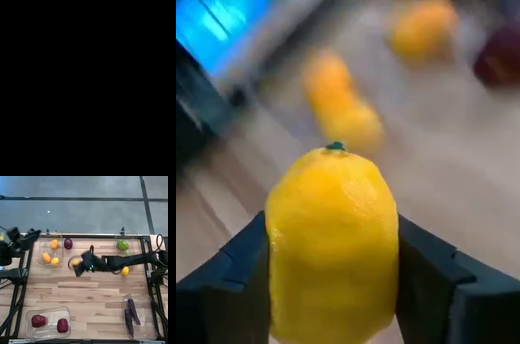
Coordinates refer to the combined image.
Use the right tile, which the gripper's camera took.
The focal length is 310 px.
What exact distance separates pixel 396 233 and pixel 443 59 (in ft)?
1.109

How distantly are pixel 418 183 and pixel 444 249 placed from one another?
0.785 ft

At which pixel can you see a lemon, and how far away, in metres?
[331, 245], 0.083 metres

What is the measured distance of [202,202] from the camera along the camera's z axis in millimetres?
412

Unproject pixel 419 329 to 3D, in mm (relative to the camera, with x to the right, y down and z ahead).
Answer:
(18, 41, 83)

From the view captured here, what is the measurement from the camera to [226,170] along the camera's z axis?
0.425 metres

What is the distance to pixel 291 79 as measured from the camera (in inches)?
18.46

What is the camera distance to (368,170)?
0.315ft

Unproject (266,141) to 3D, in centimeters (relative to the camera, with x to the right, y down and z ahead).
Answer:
(-11.5, -4.2, 42.3)

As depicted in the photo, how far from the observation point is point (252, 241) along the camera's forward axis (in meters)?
0.079

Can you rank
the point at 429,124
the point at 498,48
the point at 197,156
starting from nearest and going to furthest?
the point at 498,48 → the point at 429,124 → the point at 197,156

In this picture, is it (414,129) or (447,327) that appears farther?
(414,129)

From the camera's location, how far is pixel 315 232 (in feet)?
0.272

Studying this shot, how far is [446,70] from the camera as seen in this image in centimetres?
36.9

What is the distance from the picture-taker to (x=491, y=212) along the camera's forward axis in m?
0.280

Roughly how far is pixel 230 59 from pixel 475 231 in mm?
496

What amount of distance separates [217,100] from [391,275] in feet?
1.554

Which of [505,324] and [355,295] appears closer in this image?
[505,324]
